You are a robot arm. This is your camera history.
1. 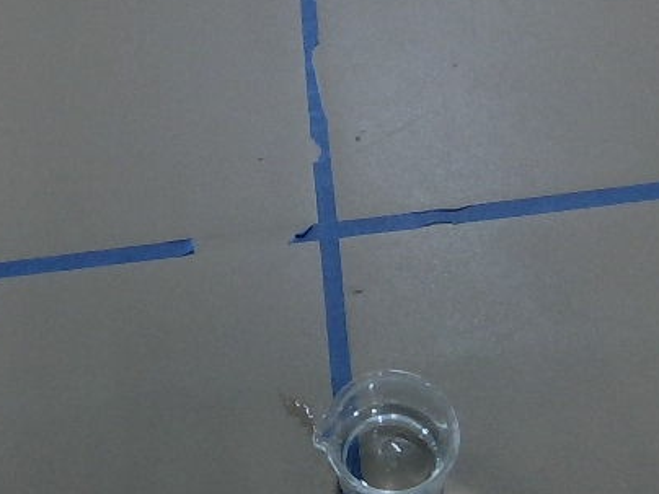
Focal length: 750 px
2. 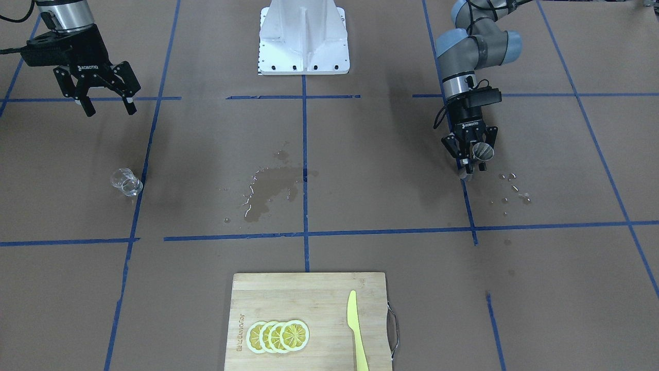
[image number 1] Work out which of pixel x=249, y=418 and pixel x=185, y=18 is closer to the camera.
pixel x=249, y=418

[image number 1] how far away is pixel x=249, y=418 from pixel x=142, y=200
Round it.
roughly 14 cm

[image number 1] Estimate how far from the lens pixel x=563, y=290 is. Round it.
roughly 36 cm

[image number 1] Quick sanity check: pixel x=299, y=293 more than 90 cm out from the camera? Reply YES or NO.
NO

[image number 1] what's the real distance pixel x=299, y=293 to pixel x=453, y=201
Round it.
roughly 9 cm

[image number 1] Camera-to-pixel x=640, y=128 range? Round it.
roughly 41 cm

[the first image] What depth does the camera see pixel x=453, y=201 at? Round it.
roughly 40 cm

